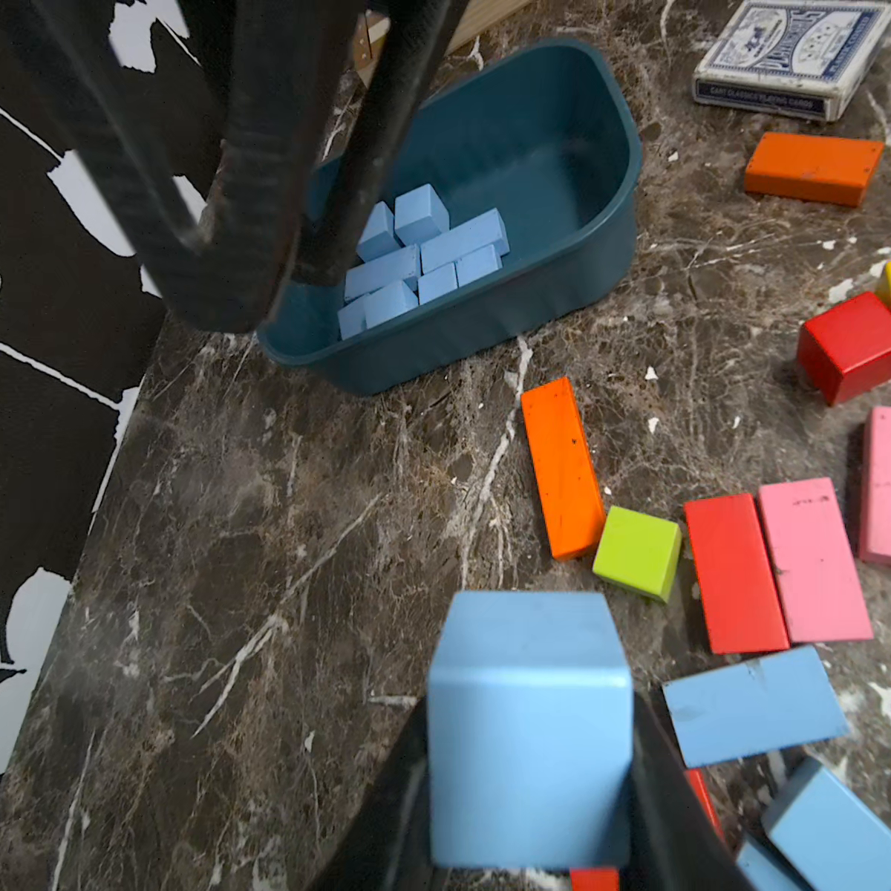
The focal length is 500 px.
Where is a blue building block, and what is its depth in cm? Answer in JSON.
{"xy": [527, 681], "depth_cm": 7.2}
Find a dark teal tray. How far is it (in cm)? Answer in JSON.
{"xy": [523, 143], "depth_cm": 35.8}
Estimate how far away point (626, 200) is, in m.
0.242
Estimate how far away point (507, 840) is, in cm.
7.3
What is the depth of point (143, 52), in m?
0.514
